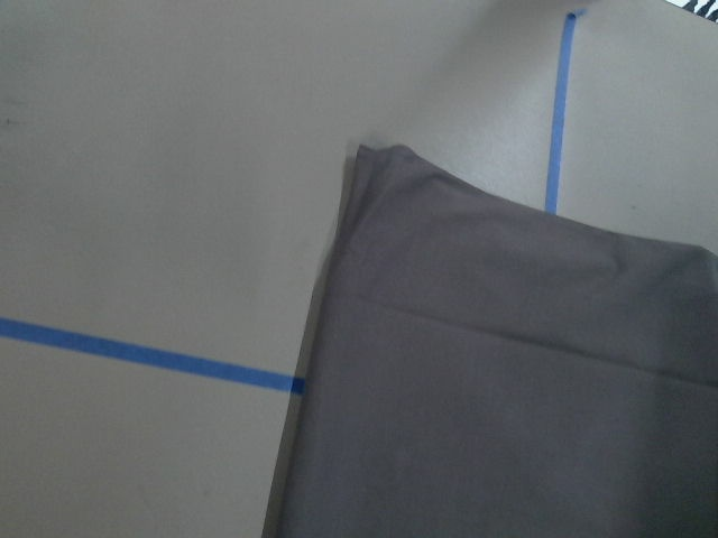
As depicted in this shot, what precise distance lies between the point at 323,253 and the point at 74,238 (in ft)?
0.483

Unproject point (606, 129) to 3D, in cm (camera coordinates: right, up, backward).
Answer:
(20.0, 11.6, -42.2)

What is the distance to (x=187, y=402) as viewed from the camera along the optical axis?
0.299 meters

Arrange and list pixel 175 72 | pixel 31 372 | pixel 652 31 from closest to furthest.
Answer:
pixel 31 372
pixel 175 72
pixel 652 31

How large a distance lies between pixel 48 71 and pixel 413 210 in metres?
0.246

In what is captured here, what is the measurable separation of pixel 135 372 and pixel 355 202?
0.561 ft

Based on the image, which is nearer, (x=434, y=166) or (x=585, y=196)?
(x=434, y=166)

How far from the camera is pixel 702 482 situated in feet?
1.218

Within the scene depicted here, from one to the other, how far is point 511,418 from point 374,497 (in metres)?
0.105

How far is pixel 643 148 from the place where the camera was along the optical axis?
1.401ft

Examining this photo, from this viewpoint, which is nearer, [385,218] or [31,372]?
[31,372]

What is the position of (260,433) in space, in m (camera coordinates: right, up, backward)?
(-0.058, -0.094, -0.305)

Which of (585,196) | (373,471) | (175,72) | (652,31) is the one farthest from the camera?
(652,31)

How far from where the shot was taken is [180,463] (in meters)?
0.291

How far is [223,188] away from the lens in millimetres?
332

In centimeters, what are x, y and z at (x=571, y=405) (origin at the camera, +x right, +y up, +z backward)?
(14.6, -9.2, -35.9)

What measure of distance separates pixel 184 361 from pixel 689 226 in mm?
397

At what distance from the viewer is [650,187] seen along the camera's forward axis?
42.0 centimetres

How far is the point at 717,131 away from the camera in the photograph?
45.2 cm

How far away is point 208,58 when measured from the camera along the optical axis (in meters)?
0.349

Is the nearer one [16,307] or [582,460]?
[16,307]

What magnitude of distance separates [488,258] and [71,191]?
0.271m

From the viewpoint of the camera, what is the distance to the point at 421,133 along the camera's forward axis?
0.378 m
